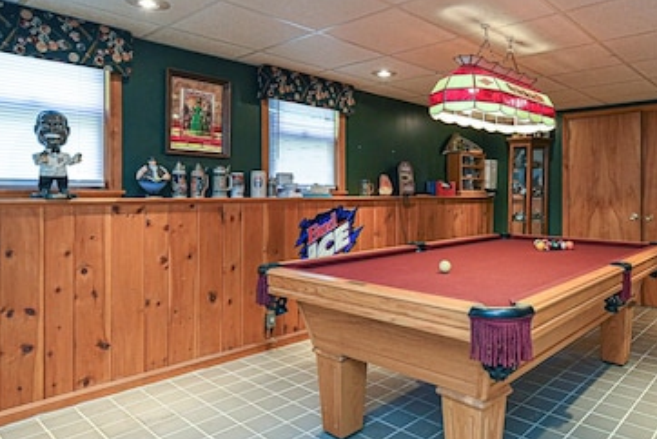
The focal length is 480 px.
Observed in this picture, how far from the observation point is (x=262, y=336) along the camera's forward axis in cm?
426

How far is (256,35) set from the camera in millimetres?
3541

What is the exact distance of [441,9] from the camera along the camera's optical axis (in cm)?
280

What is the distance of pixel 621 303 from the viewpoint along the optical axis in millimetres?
2604

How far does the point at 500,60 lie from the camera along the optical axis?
3813 mm

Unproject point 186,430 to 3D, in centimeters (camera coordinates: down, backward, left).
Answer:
(117, -292, 76)

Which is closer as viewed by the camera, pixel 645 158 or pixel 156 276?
pixel 156 276

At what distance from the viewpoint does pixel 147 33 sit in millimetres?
3667

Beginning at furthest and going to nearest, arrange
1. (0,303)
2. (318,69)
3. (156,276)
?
(318,69) → (156,276) → (0,303)

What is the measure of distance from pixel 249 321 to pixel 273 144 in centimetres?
161

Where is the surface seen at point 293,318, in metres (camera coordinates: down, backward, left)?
(0.88, -4.51, 0.28)

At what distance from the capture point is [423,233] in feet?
18.2

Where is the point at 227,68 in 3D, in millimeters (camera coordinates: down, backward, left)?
(-1313, -4257, 826)

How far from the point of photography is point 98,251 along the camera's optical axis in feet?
11.3

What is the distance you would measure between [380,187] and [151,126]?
2434 millimetres

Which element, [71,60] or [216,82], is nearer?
[71,60]

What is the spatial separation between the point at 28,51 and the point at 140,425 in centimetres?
236

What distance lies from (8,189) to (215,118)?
1.49m

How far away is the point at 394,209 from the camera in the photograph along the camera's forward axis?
5133mm

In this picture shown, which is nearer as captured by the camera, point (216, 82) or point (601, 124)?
point (216, 82)

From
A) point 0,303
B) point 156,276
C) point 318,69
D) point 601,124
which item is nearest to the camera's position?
point 0,303

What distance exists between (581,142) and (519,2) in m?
3.78

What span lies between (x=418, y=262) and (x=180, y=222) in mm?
1791
